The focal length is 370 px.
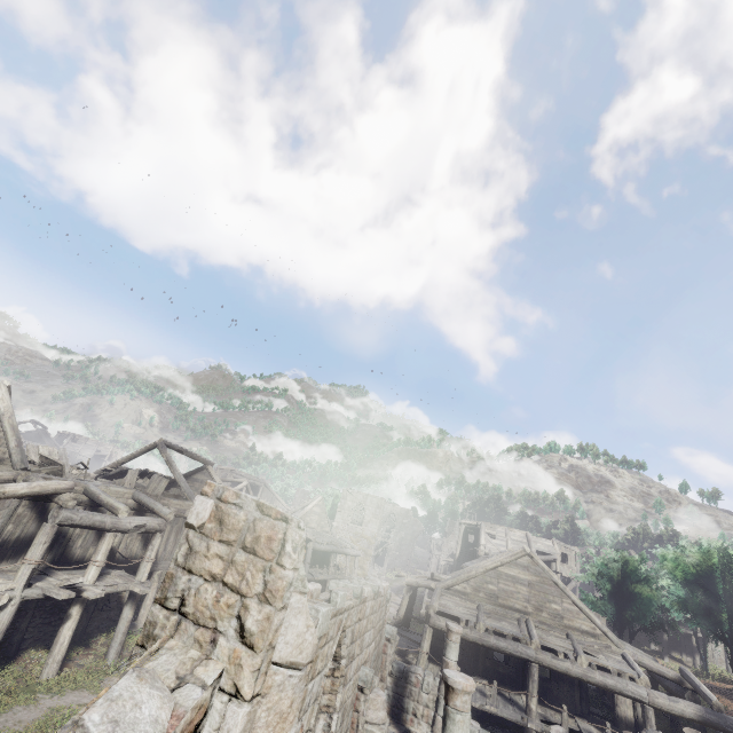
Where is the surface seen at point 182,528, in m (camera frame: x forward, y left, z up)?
(19.62, 9.84, -8.68)

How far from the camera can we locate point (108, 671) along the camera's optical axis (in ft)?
42.0

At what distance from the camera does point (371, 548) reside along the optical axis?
47.5 meters

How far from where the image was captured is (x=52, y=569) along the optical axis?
13219mm

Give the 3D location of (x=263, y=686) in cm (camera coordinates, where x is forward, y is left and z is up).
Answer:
(346, 97, -302)

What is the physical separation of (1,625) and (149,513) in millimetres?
7279

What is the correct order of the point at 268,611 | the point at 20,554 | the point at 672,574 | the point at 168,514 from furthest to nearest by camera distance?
the point at 672,574, the point at 168,514, the point at 20,554, the point at 268,611

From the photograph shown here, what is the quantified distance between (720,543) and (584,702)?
632 inches

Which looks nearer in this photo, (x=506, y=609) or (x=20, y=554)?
(x=20, y=554)

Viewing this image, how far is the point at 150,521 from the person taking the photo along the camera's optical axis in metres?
15.1

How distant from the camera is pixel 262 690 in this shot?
345 centimetres

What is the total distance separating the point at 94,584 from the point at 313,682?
37.3 feet

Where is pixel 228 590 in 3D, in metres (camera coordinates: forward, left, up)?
(3.60, 1.36, -2.20)

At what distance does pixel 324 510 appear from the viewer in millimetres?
36312

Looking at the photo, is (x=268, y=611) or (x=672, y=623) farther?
(x=672, y=623)

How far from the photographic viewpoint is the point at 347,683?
8.63 metres

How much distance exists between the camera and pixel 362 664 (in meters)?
10.3

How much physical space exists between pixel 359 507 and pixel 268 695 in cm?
5492

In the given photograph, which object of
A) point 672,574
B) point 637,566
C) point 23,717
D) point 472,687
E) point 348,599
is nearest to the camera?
point 472,687

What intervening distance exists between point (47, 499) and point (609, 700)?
2758 centimetres

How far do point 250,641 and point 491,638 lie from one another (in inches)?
686

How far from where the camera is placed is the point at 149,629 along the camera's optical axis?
359 centimetres

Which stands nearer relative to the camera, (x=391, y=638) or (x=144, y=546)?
(x=391, y=638)
